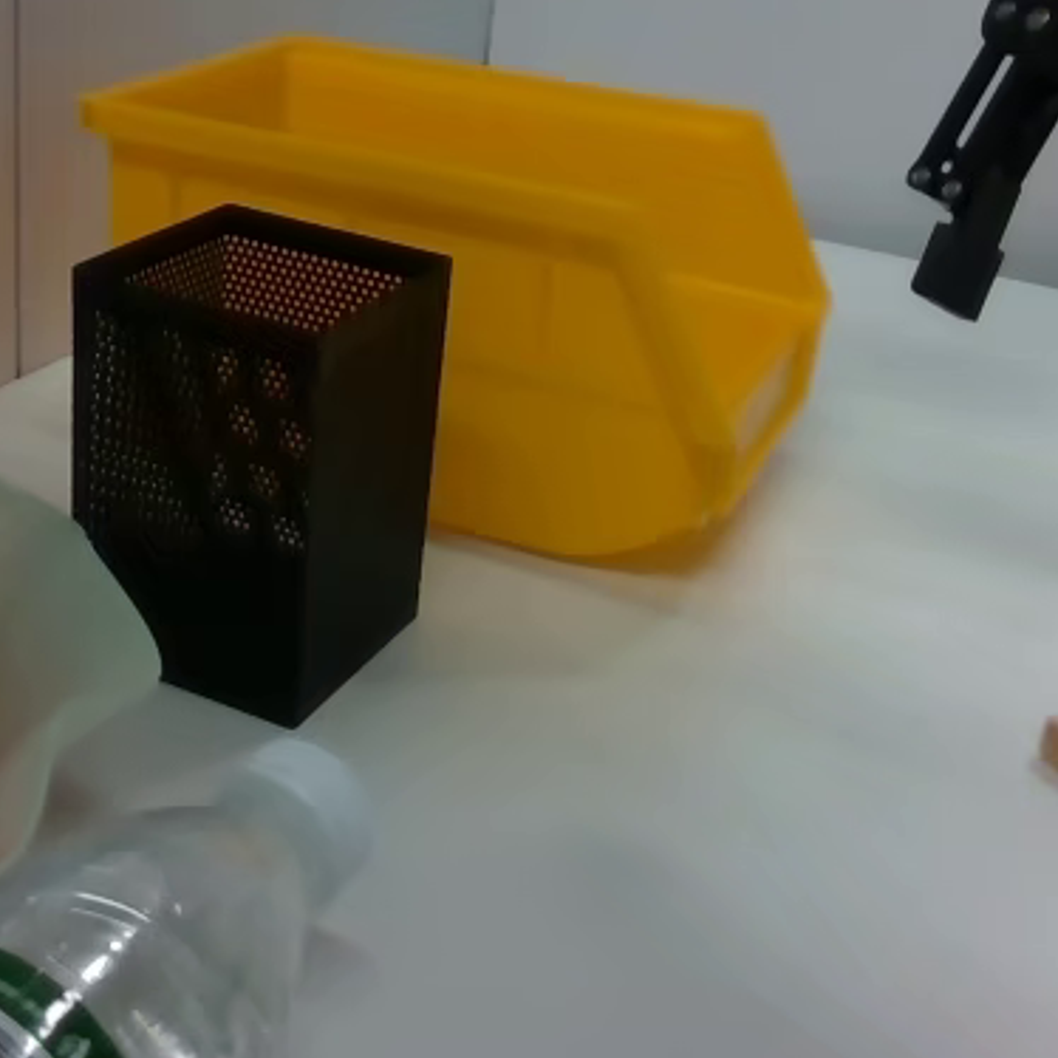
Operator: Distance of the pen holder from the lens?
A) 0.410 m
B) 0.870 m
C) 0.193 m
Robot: A)
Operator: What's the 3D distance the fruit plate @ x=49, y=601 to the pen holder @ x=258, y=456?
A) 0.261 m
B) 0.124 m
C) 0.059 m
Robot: C)
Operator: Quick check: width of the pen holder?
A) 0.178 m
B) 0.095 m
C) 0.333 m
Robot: B)
